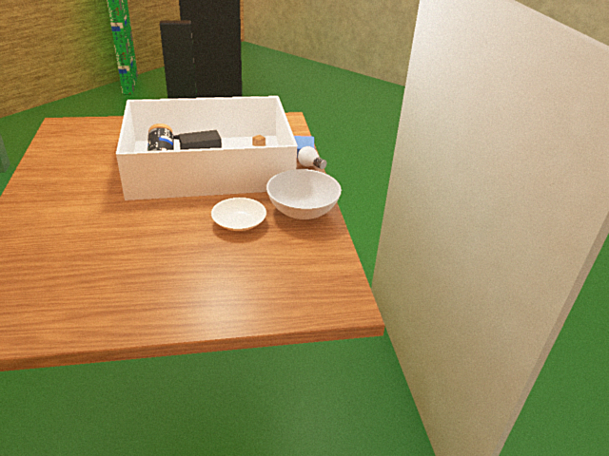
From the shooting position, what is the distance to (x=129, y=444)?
157.0cm

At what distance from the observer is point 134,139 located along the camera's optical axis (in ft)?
4.606

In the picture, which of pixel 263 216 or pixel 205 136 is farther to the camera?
pixel 205 136

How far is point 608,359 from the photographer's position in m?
1.935

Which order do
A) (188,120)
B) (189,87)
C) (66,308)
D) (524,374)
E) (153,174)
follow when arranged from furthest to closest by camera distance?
1. (189,87)
2. (188,120)
3. (153,174)
4. (524,374)
5. (66,308)

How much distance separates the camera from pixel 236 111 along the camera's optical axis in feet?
4.682

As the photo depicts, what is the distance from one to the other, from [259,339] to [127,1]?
3583mm

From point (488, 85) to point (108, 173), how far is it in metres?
0.929

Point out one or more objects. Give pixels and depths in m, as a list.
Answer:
- bulb (310,158): 1.324 m

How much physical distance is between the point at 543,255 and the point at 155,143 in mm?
906

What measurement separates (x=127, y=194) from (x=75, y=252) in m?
0.203

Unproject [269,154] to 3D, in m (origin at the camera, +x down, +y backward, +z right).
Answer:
(-0.171, -1.192, -0.080)

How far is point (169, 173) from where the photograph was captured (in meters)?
1.172

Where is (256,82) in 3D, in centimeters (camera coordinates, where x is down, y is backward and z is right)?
(-115.5, -407.3, -38.0)

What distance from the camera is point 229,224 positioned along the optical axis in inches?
44.36

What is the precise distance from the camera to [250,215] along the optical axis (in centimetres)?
115.9

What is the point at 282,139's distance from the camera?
1377 mm

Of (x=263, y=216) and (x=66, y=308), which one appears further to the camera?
(x=263, y=216)
